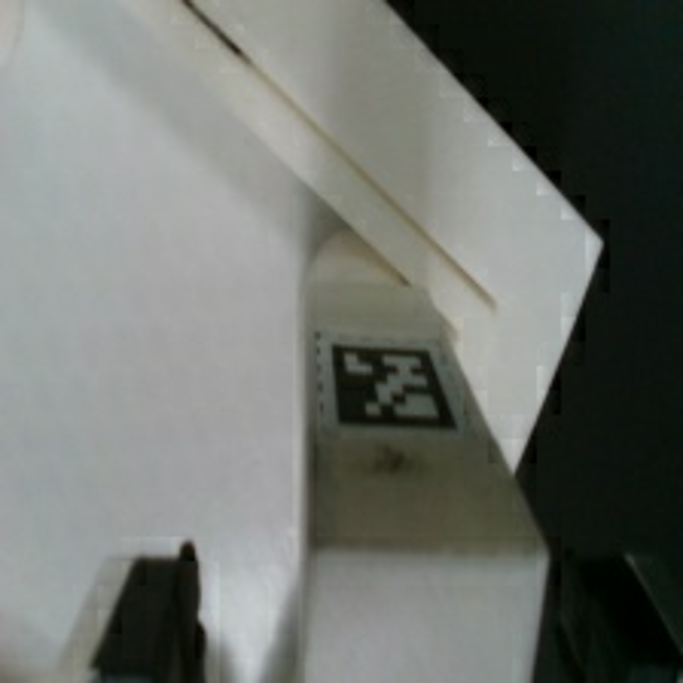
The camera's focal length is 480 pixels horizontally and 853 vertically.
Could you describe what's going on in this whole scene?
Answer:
A close-up view shows a pale, block-shaped piece with a black-and-white marker on it, next to a white panel that has a long narrow groove. A broad white surface fills the left side, while the right side is very dark. Dark parts, probably the gripper's fingers, poke in at the bottom left and bottom right.
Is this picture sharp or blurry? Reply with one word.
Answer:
Blurry
Tell me if the spot @ <397, 458> is nearer to the camera than 0.032 m.
Answer:
No
Let me check the distance from the spot @ <397, 458> to the point at <394, 355>. Answer in metres.
Answer:
0.025 m
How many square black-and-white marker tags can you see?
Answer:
Just one.
